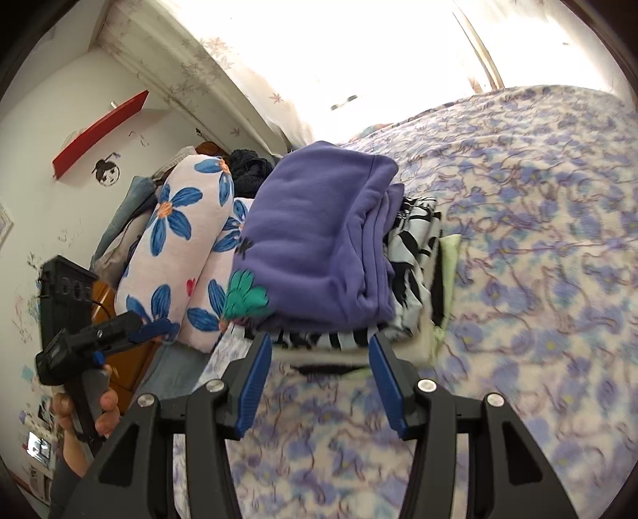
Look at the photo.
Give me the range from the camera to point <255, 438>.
37.6 cm.
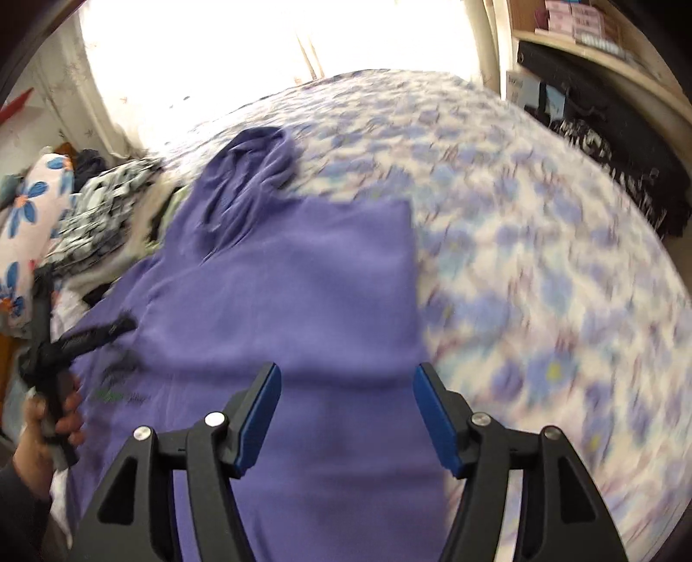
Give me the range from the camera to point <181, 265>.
32.6 cm.
